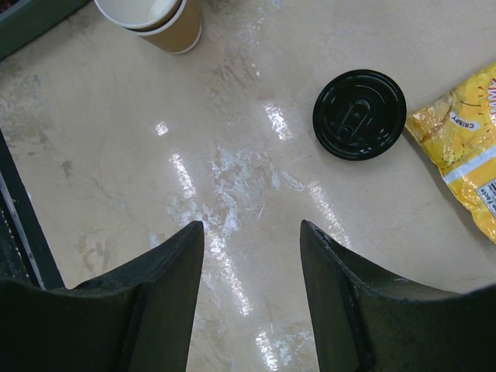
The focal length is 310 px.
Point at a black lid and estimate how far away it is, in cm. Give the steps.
Position in the image: (360, 108)
Edges: (326, 148), (393, 81)
Size in pixels = √((393 − 326)² + (148 − 81)²) = 95 px
True size ≈ 9.1 cm
Depth = focal length × true size / size in pixels = 310 × 9.1 / 95 = 29.7 cm
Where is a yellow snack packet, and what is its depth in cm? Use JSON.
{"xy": [453, 129], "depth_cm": 30.9}
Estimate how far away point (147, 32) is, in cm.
30.1
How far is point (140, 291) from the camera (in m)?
0.068
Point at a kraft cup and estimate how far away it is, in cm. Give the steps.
Position in the image: (133, 15)
Edges: (105, 15), (173, 15)
Size in pixels = 173 − 105 = 68 px
True size ≈ 6.3 cm
Depth = focal length × true size / size in pixels = 310 × 6.3 / 68 = 28.7 cm
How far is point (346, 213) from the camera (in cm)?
34.8
